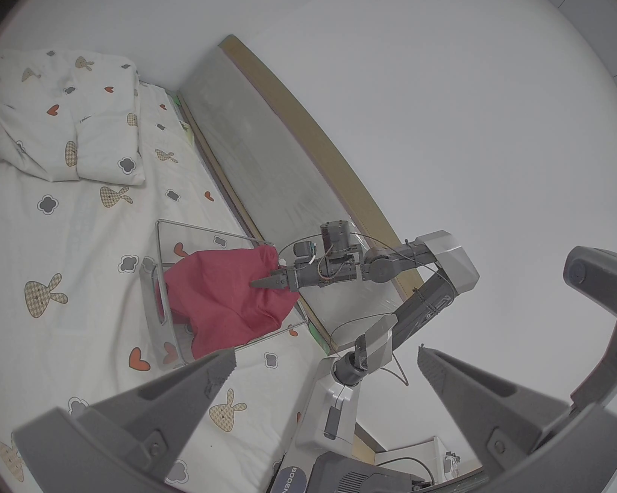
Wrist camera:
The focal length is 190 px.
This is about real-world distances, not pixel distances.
pixel (220, 133) to pixel (227, 279) dist = 65.3 cm
pixel (380, 103) depth estimate = 62.5 cm
point-to-point distance pixel (380, 103)–pixel (353, 114) = 11.5 cm
estimated 3D distance, pixel (316, 318) to pixel (187, 120) = 105.0 cm
depth reading for pixel (187, 120) = 74.7 cm
